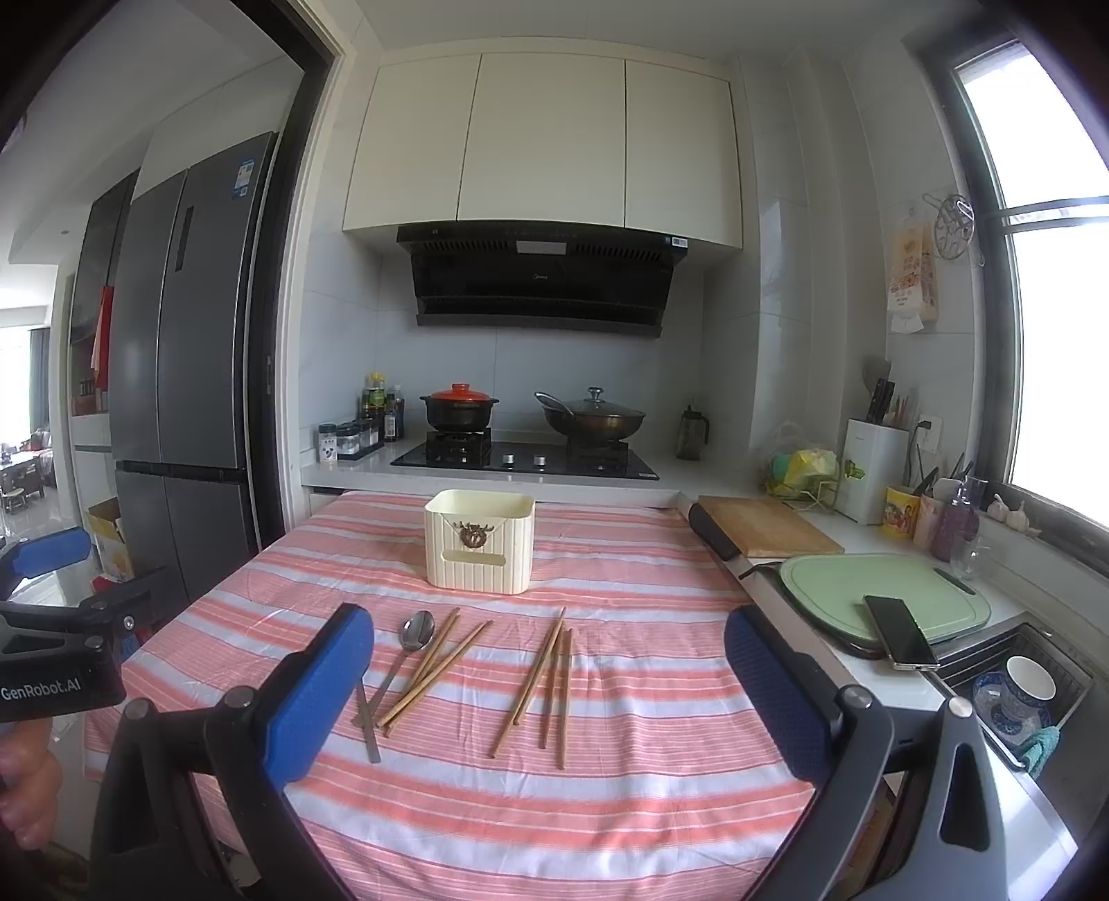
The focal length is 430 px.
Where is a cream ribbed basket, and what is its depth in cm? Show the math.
Location: (479, 536)
Edge pixels: (425, 539), (532, 544)
Size in the image = sqrt((532 - 425)**2 + (544 - 539)**2) = 107 px
True size ~ 16.2 cm
Distance from the camera = focal length * true size / size in the image = 430 * 16.2 / 107 = 65.1 cm
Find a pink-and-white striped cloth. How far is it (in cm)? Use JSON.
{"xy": [676, 795], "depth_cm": 28.4}
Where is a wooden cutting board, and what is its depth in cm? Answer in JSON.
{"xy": [760, 527], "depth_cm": 75.8}
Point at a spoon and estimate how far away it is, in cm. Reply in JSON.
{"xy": [417, 630], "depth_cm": 50.0}
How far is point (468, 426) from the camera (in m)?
1.307
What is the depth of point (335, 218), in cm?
101.3
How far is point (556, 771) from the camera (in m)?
0.319
